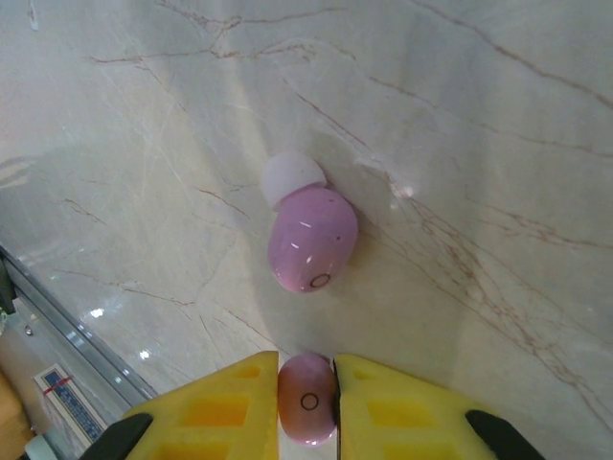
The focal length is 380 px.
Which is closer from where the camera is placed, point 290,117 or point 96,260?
point 290,117

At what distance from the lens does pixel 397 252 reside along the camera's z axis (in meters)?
0.07

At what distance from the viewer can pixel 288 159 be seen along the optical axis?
0.07m

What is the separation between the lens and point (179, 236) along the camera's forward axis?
116 mm

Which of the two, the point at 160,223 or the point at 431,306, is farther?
the point at 160,223

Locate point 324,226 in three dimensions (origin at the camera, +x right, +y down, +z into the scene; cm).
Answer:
(0.4, -0.1, 6.5)

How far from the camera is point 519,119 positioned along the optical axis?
5.1cm

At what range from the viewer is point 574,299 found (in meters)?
0.06

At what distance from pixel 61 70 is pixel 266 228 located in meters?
0.09

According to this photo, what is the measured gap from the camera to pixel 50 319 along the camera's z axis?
273mm

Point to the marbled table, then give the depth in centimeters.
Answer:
(479, 115), 5.3 centimeters

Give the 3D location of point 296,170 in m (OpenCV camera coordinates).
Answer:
(-0.001, -0.012, 0.072)

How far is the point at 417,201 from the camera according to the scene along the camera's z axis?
6.4cm

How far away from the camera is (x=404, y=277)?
0.07 meters

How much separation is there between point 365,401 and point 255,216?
0.155 ft

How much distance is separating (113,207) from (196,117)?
6.7 cm

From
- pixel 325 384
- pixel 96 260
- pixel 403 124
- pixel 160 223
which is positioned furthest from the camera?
pixel 96 260
